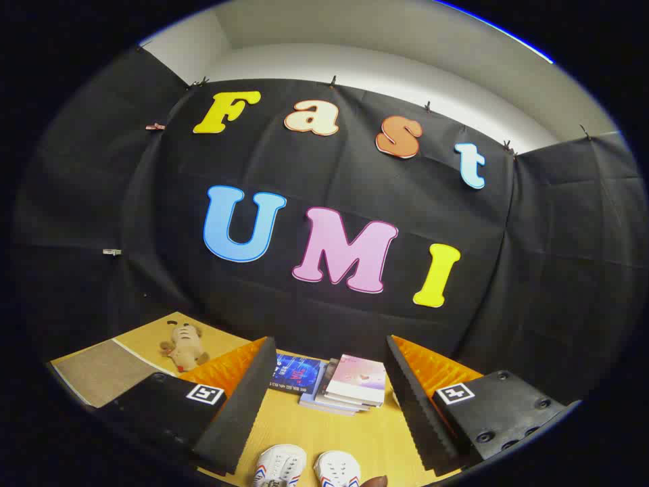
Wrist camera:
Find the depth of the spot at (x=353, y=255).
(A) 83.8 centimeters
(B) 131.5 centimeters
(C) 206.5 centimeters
(A) 83.8 centimeters

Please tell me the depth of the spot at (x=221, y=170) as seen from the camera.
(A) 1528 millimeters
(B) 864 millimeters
(B) 864 millimeters

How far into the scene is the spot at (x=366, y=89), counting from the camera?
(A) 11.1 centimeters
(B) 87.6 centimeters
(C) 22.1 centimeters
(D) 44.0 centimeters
(B) 87.6 centimeters

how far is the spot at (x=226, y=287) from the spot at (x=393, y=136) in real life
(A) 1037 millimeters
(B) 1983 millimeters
(A) 1037 millimeters

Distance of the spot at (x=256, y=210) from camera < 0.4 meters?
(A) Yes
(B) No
(B) No

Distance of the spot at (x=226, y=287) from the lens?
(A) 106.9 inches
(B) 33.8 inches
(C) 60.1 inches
(B) 33.8 inches

